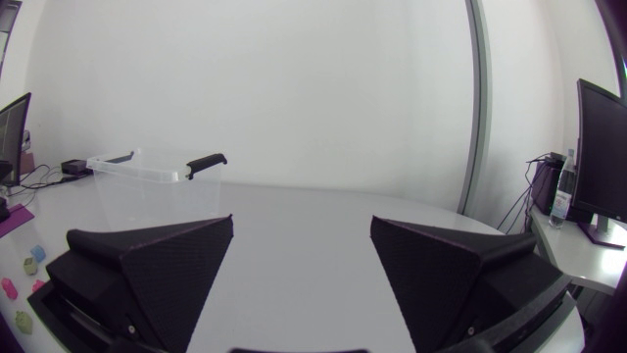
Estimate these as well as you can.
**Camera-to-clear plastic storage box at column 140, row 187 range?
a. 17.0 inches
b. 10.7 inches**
b

